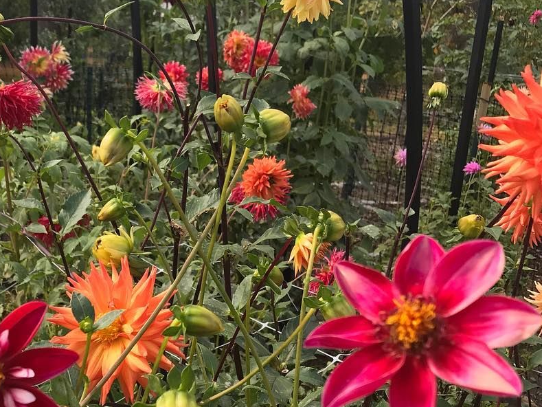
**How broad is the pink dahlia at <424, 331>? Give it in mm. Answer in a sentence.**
My estimate is 118 millimetres.

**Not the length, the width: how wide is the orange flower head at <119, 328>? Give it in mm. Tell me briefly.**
97 millimetres, roughly.

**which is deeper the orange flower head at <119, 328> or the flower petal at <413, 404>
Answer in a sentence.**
The farther one is the orange flower head.

